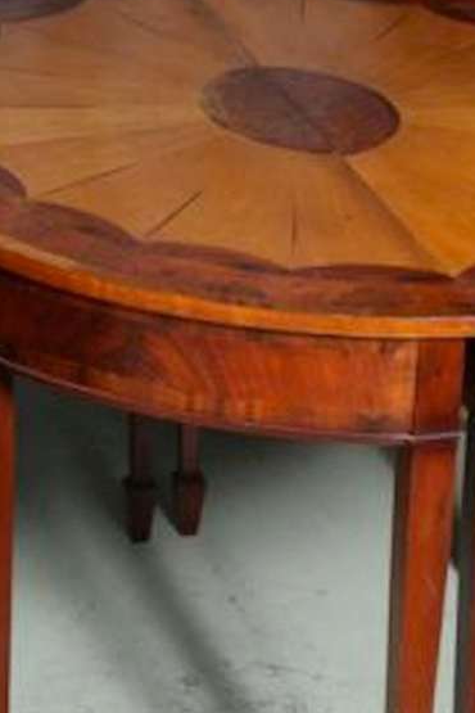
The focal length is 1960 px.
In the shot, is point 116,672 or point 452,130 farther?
point 116,672

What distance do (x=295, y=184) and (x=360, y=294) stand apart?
9.1 inches

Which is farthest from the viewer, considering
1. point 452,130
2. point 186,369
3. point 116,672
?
point 116,672

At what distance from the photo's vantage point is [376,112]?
6.14ft

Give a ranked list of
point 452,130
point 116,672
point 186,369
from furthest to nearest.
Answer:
point 116,672, point 452,130, point 186,369

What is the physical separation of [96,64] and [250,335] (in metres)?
0.55

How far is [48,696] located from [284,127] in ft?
2.62

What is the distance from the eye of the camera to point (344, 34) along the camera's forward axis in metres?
2.10

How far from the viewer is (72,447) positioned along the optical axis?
283 cm

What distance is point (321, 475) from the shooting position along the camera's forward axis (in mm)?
2763

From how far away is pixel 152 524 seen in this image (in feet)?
8.55

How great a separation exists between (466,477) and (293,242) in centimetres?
24

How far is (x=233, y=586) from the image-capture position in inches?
97.9

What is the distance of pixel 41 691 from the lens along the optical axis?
7.47ft

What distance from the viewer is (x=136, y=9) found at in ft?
6.96

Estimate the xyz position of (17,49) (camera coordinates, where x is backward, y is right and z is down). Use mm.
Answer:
(-1988, -221, -308)

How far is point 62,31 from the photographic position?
2.04m

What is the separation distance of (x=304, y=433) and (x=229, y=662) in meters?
0.87

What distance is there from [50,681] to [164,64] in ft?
2.51

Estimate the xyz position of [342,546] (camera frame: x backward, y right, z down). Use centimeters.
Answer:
(-258, 14, 25)

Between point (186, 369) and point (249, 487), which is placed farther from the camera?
point (249, 487)

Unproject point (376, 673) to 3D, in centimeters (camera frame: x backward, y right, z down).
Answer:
(-232, 17, 38)

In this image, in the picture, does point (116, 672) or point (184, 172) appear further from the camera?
point (116, 672)
